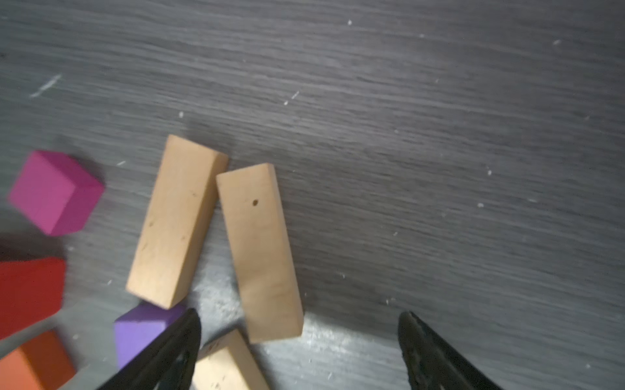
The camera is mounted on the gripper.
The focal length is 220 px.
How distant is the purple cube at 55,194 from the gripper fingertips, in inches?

5.2in

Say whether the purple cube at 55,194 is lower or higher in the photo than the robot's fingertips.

higher

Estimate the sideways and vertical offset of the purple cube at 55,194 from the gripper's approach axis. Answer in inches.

left by 4.7in / up by 1.6in

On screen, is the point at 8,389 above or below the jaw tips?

below

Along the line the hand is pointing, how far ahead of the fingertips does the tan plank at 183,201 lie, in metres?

0.030m

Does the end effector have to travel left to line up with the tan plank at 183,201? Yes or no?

yes

